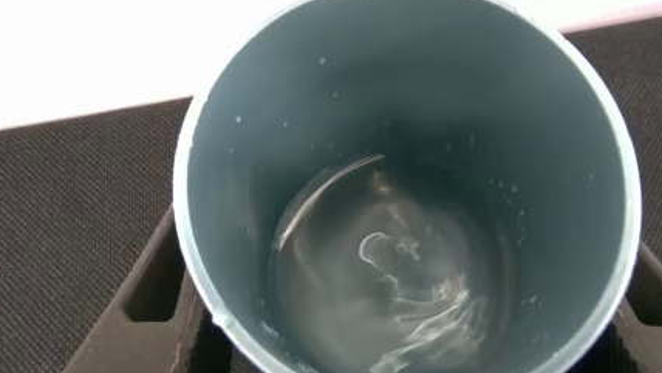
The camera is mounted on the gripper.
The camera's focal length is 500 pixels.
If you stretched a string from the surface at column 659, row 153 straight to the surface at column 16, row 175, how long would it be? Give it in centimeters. 24.0 cm
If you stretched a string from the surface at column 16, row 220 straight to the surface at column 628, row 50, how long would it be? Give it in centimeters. 24.8 cm
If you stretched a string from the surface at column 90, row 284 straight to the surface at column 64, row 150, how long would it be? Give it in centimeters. 5.5 cm
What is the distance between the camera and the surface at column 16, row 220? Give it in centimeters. 17.7 cm
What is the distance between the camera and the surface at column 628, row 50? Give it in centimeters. 20.7 cm
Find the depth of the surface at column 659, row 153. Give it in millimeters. 186 mm
